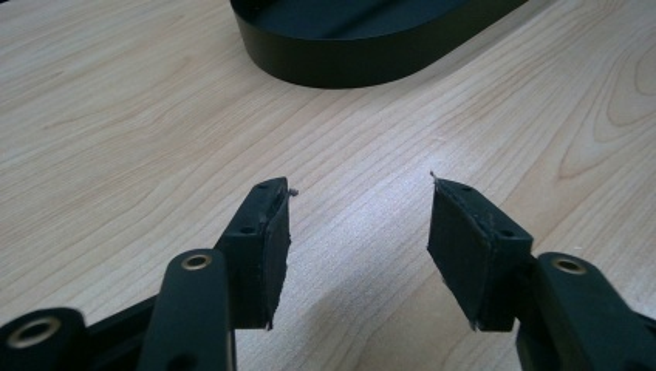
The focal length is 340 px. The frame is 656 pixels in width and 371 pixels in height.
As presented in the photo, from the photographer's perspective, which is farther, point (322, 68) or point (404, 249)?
point (322, 68)

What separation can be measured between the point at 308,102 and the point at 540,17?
0.17m

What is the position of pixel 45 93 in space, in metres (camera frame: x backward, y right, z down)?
(-0.223, -0.189, -0.062)

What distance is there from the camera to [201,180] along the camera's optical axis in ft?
0.54

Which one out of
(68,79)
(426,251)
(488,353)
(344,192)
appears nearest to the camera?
(488,353)

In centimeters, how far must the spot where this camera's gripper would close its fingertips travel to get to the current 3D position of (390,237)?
3.2

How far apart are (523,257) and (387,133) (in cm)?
11.0

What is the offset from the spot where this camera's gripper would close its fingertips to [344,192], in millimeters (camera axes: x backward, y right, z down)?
(-39, -3, -3)

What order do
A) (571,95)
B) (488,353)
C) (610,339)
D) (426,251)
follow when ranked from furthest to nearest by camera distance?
(571,95), (426,251), (488,353), (610,339)

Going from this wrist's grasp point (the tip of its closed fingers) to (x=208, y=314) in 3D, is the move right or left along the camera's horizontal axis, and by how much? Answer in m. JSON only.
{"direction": "left", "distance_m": 0.030}

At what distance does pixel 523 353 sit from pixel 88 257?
0.537 ft

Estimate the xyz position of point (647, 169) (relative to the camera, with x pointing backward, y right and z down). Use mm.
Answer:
(-142, 137, -7)

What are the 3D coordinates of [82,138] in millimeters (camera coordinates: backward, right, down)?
(-192, -141, -27)

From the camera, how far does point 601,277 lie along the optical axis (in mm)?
62

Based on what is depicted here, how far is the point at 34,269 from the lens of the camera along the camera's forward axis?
144mm

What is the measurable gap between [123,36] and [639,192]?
0.34 metres

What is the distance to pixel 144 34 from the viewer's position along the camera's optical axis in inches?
10.16

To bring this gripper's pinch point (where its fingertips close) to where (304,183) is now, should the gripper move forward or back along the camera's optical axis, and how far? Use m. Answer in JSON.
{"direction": "forward", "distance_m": 0.045}

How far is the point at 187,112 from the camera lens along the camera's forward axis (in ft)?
0.65

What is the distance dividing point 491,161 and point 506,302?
0.10 m

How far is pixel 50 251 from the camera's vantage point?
0.489 feet

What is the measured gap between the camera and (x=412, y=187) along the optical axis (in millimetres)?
150

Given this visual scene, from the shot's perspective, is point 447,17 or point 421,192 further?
point 447,17

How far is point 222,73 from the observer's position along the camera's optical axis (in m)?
0.22

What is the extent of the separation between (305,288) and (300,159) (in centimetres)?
6.5

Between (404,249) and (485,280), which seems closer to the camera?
(485,280)

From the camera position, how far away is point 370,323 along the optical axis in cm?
11.8
